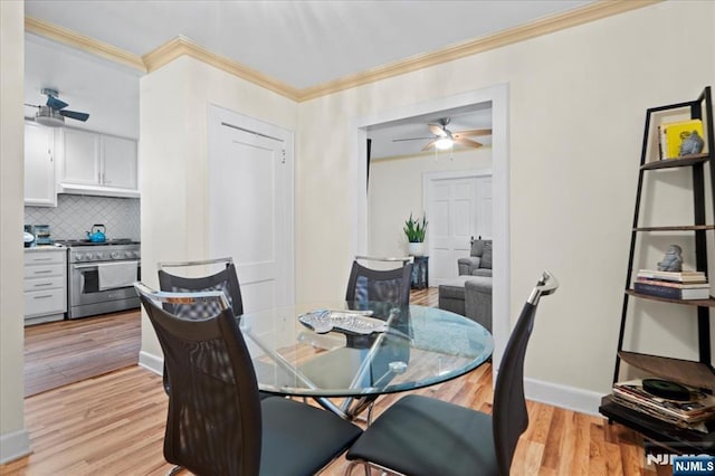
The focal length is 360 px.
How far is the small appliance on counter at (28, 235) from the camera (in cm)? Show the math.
Endpoints: (29, 225), (29, 247)
Physical size: about 27.4 cm
Size in pixels = 247 - 225 = 22 px
Depth = focal length * physical size / size in pixels = 360 * 27.4 / 22 = 448.4 cm
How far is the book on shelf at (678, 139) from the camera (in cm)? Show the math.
Endpoints: (658, 139), (704, 139)
Physical size: about 24.2 cm
Size in pixels = 704 - 658 = 46 px
Depth = focal length * physical size / size in pixels = 360 * 24.2 / 46 = 189.4 cm
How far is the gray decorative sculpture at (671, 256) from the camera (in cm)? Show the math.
Endpoints: (671, 244), (671, 271)
Physical size: about 14.1 cm
Size in pixels = 271 - 244 = 27 px
Depth = focal length * physical size / size in pixels = 360 * 14.1 / 27 = 188.0 cm
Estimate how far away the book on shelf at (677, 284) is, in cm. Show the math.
Endpoints: (634, 281), (709, 287)
Physical size: about 37.5 cm
Size in pixels = sqrt((709 - 634)^2 + (287 - 281)^2) = 75 px
Depth = focal length * physical size / size in pixels = 360 * 37.5 / 75 = 180.0 cm
